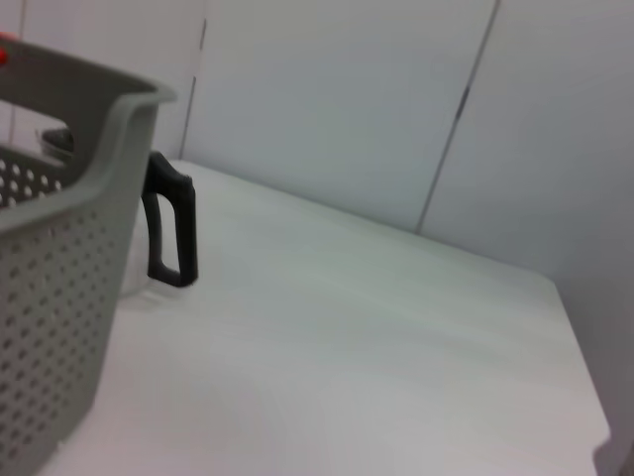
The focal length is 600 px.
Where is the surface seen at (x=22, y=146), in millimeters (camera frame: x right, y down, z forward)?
(-280, -93, 592)

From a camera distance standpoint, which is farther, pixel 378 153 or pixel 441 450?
pixel 378 153

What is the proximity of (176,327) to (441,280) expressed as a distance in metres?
0.376

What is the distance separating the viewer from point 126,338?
1.452 ft

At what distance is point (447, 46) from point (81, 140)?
0.610 meters

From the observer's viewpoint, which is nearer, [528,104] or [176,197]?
[176,197]

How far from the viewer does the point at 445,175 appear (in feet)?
2.860

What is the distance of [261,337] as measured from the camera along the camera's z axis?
0.495 metres

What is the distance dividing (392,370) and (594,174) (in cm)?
49.1

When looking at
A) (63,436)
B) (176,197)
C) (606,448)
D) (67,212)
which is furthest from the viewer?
(606,448)

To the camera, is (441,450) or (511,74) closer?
(441,450)

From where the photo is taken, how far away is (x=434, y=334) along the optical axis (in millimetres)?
586

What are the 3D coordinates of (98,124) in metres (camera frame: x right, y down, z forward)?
(-0.117, -0.065, 0.335)

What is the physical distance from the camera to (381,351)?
52.7 centimetres

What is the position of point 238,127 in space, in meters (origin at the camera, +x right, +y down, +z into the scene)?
(-0.112, -0.177, 0.930)

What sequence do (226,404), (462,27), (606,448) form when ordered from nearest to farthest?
(226,404) < (462,27) < (606,448)

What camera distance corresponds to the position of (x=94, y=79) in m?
0.330

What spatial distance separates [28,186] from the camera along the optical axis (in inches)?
14.24

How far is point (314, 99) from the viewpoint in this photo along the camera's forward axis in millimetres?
888

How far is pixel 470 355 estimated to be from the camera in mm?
564

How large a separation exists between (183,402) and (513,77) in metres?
0.637

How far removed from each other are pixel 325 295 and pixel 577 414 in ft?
0.812

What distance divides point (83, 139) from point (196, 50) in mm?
603
